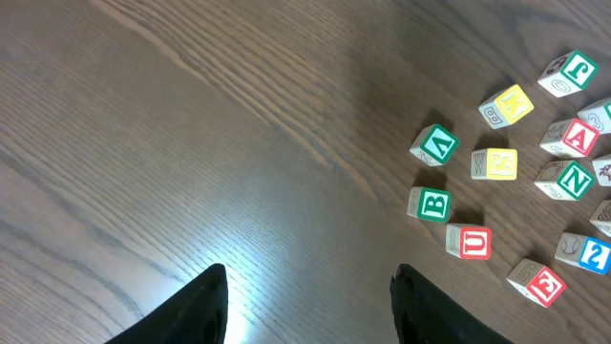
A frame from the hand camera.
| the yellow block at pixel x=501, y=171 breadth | 2.8 centimeters |
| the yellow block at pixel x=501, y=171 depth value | 30.1 centimeters |
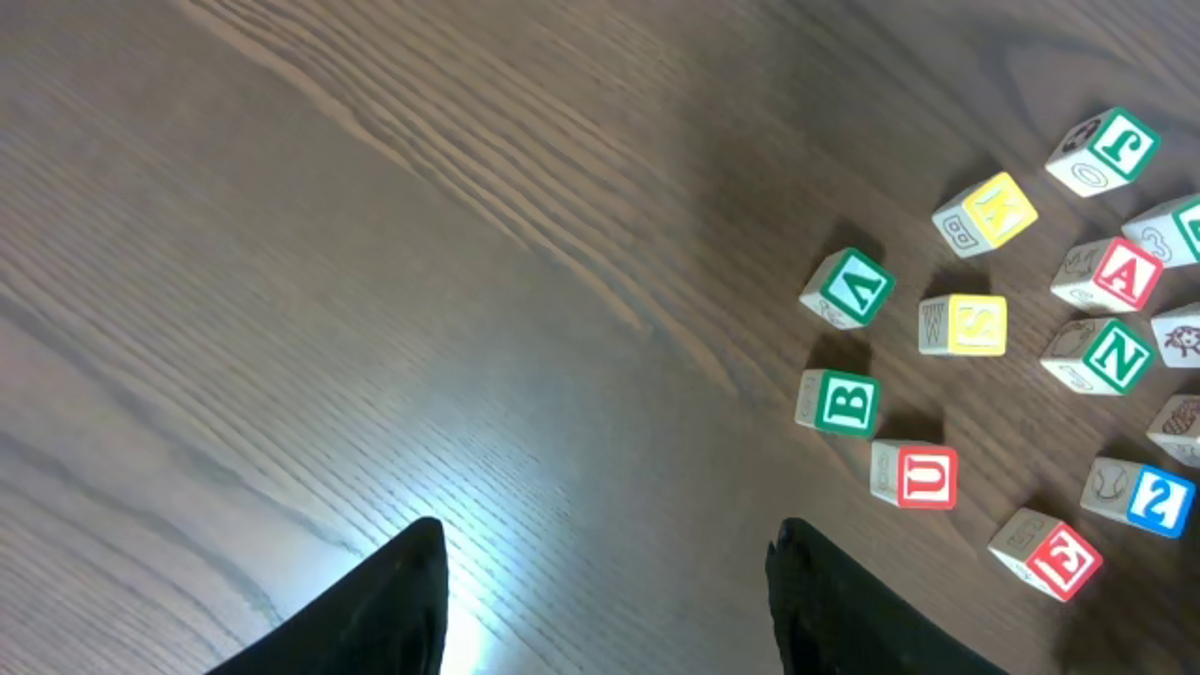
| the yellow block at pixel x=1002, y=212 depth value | 31.0 centimeters |
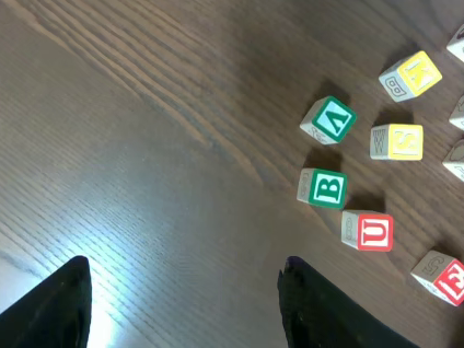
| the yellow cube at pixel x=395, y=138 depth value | 30.1 centimeters |
